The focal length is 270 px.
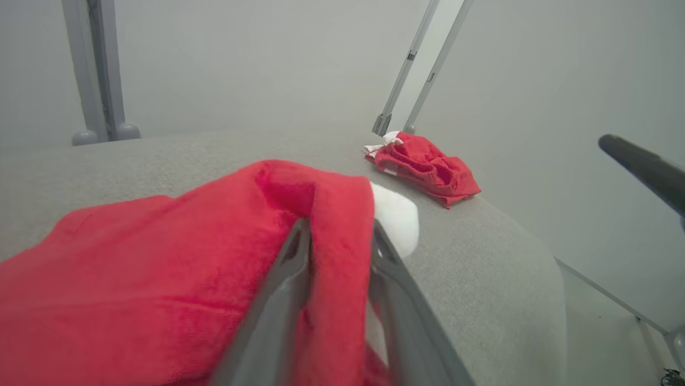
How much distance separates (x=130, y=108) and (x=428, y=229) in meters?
0.595

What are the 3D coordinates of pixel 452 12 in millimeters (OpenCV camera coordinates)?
(407, -664, 1005)

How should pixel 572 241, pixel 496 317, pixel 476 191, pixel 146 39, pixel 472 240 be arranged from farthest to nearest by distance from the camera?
1. pixel 572 241
2. pixel 146 39
3. pixel 476 191
4. pixel 472 240
5. pixel 496 317

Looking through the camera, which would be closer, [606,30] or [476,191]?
[476,191]

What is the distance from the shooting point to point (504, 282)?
11.38 inches

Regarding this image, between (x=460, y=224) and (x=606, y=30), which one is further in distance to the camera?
(x=606, y=30)

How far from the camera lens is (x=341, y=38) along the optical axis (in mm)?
812

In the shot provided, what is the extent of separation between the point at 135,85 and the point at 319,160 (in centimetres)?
41.9

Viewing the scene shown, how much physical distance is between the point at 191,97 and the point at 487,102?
0.922m

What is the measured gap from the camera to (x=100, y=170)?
23.4cm

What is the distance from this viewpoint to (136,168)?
0.818 ft

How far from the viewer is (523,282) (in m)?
0.301

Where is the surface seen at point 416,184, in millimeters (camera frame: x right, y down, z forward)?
(105, -11, 381)

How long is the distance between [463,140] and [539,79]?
292 millimetres

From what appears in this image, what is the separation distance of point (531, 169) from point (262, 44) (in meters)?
0.903

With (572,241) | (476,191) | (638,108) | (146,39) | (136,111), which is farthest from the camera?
(572,241)

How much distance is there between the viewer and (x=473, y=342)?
21.4 cm

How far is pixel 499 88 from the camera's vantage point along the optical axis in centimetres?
92.1

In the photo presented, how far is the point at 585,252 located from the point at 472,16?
86.1cm

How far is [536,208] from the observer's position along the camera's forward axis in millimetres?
905

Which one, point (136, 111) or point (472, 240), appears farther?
point (136, 111)

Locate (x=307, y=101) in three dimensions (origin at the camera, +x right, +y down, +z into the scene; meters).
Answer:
(-0.110, -0.287, 0.862)

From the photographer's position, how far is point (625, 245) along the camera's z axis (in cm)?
71.5
